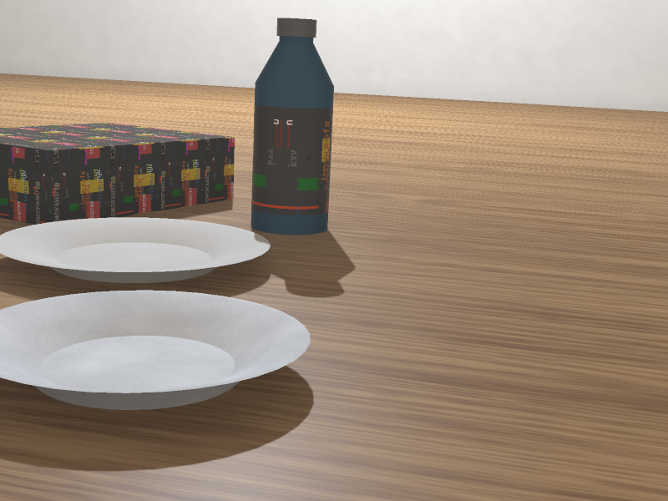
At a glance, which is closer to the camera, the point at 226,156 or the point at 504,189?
the point at 226,156

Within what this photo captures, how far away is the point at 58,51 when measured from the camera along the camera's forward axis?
347.9cm

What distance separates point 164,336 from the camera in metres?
0.449

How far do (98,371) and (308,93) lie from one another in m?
0.362

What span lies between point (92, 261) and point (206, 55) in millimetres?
2841

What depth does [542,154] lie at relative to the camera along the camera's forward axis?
4.719ft

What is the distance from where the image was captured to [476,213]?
87.1 cm

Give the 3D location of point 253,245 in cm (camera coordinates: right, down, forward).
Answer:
(-5.2, -0.4, 62.1)

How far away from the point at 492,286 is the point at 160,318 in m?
0.227

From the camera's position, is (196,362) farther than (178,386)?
Yes

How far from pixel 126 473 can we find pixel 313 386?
0.358 feet

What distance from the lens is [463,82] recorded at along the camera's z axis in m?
3.125

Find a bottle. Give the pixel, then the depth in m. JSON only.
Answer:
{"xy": [292, 135], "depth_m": 0.714}

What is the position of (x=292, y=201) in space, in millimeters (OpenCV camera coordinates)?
(-31, -37, 724)

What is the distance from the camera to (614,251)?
0.723 metres

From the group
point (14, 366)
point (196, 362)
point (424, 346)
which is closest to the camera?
point (14, 366)

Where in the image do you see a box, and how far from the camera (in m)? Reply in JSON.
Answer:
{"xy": [109, 171], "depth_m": 0.753}

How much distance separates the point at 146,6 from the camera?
3.359 m

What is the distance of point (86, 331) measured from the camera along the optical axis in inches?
17.40
